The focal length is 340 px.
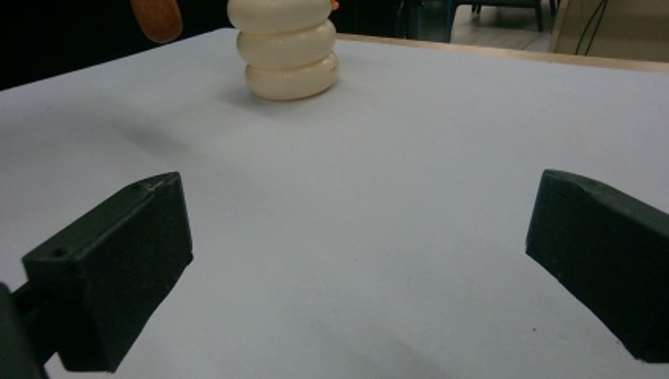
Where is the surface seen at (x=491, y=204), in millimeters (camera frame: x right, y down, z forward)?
(91, 9, 197)

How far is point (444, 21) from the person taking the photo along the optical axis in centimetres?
208.3

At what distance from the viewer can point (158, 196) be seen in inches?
3.04

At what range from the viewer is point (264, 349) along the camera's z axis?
5.61 inches

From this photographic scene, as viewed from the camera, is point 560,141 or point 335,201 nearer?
point 335,201

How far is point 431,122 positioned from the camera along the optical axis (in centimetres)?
28.5

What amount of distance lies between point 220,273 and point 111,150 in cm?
20.8

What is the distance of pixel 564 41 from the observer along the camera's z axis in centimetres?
129.6

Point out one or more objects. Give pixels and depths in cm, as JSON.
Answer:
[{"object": "cream ribbed cup", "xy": [291, 49], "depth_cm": 32.2}]

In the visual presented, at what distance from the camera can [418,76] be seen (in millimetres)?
372

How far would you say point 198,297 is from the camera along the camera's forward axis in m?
0.168

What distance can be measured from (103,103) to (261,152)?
26.6 centimetres

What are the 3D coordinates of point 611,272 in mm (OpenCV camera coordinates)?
(57, 17, 69)

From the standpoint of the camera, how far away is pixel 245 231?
20.2 centimetres

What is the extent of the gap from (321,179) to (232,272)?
89 millimetres

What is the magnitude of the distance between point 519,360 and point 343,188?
0.134 m

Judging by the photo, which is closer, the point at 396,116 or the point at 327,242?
the point at 327,242
